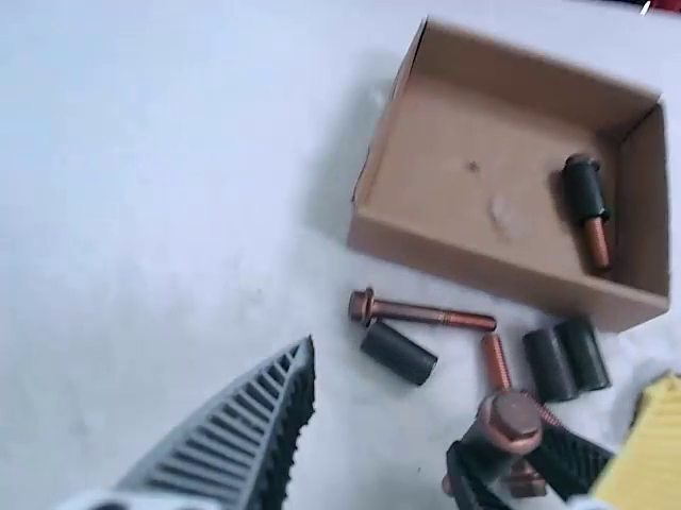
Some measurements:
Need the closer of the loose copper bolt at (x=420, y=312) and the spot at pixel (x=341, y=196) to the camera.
The loose copper bolt at (x=420, y=312).
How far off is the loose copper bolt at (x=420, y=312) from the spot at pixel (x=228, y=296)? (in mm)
97 mm.
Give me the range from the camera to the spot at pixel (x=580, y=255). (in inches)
11.1 in.
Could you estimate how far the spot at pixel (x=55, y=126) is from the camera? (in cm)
28.6 cm.
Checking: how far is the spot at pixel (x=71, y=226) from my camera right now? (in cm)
25.4 cm.
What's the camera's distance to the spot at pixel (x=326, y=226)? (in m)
0.272 m.
